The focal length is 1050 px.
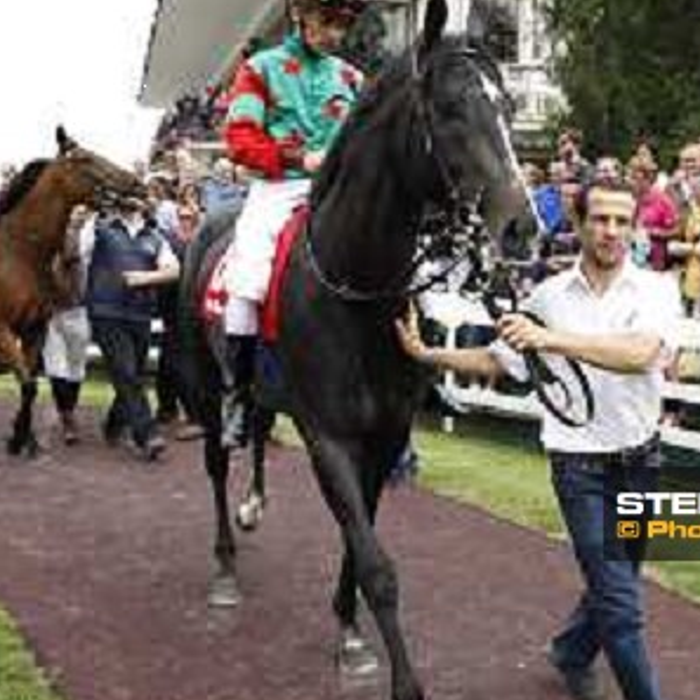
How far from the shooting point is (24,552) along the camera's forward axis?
18.9 feet

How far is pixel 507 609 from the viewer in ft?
15.8

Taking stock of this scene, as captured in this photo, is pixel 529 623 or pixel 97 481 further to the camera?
pixel 97 481

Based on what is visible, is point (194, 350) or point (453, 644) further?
point (194, 350)

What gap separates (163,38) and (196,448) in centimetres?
1182

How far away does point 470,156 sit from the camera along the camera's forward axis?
122 inches

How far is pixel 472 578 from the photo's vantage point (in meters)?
5.22

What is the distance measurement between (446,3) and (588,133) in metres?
15.4

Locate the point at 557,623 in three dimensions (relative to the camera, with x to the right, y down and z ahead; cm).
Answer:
(93, 123, 464)

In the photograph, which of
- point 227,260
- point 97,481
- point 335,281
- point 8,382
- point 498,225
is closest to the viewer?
point 498,225

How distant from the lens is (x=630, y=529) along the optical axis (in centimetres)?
336

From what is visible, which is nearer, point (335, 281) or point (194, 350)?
point (335, 281)

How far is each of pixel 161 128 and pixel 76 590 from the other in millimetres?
16983

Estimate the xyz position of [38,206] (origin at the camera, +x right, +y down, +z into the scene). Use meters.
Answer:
(-2.34, -1.09, 8.31)

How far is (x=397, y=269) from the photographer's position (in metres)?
3.63

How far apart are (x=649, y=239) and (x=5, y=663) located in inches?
233

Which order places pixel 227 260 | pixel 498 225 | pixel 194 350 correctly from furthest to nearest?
pixel 194 350, pixel 227 260, pixel 498 225

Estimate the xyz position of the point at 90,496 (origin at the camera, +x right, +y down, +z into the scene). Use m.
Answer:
(-1.65, 0.94, 6.96)

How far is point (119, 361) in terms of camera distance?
8.26 m

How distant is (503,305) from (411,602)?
2078 mm

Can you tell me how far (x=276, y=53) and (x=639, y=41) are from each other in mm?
15385

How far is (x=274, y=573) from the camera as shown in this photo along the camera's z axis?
17.7 ft

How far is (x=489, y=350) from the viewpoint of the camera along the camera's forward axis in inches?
137
